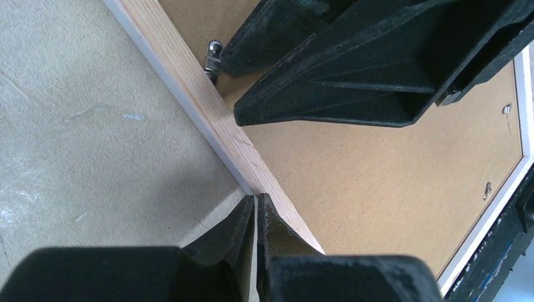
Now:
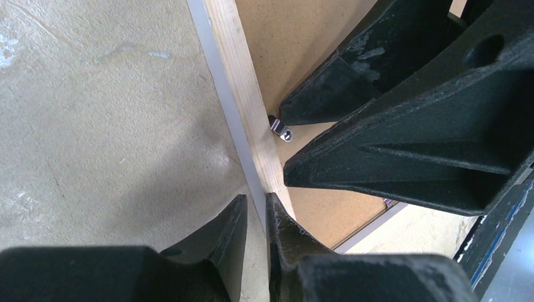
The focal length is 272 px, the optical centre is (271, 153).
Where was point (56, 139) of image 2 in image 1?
[9, 195]
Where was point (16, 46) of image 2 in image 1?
out of view
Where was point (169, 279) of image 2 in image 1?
on the gripper
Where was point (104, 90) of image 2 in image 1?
[70, 148]
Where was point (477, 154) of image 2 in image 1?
moved
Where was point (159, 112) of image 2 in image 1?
[125, 172]
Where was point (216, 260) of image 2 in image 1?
on the gripper
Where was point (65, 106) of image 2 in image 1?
[25, 163]
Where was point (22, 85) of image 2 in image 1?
out of view
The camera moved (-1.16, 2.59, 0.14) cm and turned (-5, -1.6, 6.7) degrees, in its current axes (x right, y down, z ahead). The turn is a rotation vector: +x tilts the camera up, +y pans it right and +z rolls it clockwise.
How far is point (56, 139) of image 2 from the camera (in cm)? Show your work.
In image 1: (9, 195)
Lens distortion: small
Without the rotation = (9, 195) rotated by (5, 1.6, -6.7) degrees = (32, 199)
Parallax in y = 199 − 139 = 60 px
Pixels from centre = 199 − 153 = 46 px
Depth = (focal length × move down − pixels from centre × move ahead) / parallax = (272 × 2.59 − 46 × 0.14) / 60 = (704.48 − 6.44) / 60 = 698.04 / 60 = 11.6 cm
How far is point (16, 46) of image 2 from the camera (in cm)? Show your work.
In image 1: out of view, so can't triangulate
Depth by eye ≈ 10.3 cm
